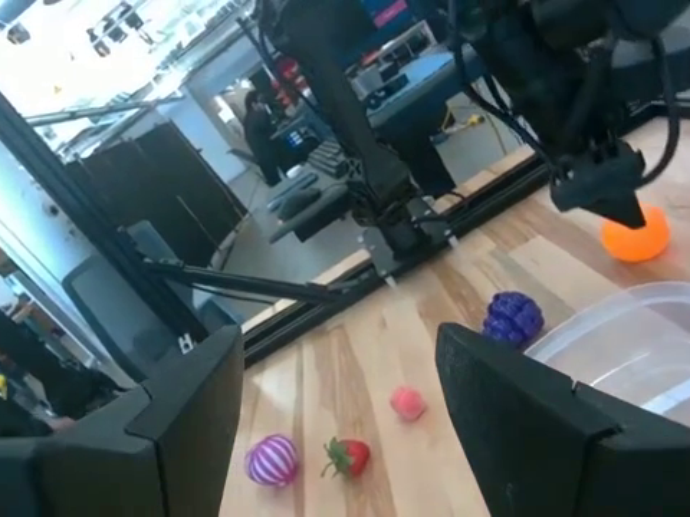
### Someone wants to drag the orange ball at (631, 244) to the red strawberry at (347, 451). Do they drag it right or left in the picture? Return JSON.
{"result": "left"}

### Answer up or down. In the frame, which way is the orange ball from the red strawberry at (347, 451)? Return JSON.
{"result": "up"}

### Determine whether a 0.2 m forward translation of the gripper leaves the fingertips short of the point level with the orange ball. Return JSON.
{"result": true}

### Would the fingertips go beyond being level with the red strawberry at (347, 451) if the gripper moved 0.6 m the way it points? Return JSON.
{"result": true}

